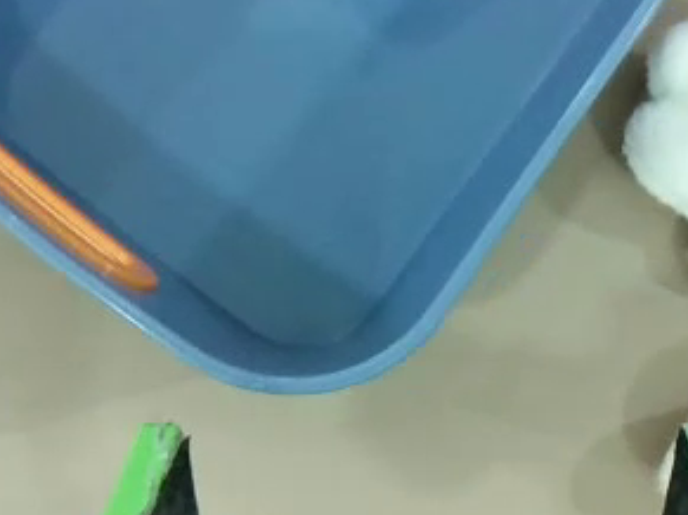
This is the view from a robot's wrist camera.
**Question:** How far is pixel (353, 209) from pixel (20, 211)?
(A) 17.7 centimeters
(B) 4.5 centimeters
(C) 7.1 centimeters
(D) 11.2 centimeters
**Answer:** (D) 11.2 centimeters

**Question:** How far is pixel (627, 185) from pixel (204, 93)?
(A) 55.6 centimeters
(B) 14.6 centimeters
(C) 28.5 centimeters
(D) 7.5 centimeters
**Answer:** (B) 14.6 centimeters

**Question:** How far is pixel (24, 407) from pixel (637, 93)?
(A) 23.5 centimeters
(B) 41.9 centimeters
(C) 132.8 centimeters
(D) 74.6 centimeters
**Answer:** (A) 23.5 centimeters

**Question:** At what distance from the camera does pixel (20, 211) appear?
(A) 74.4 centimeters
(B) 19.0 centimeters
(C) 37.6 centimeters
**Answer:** (B) 19.0 centimeters

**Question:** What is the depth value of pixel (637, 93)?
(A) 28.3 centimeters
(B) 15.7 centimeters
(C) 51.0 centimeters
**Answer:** (A) 28.3 centimeters

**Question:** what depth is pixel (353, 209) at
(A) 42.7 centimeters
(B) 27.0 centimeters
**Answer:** (B) 27.0 centimeters

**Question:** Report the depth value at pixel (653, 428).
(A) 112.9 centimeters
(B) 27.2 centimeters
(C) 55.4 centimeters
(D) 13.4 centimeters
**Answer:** (B) 27.2 centimeters

